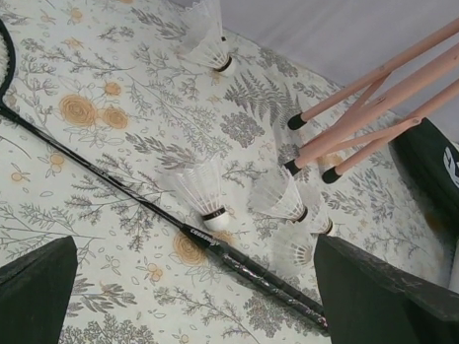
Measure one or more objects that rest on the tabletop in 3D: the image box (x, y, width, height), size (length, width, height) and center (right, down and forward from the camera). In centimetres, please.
- white shuttlecock: [168, 158, 62, 74]; [7.8, 2.9, 5.6]; [-2.5, 2.3, 44.2] cm
- white shuttlecock: [250, 167, 58, 56]; [7.3, 5.1, 5.1]; [5.9, 3.6, 50.6] cm

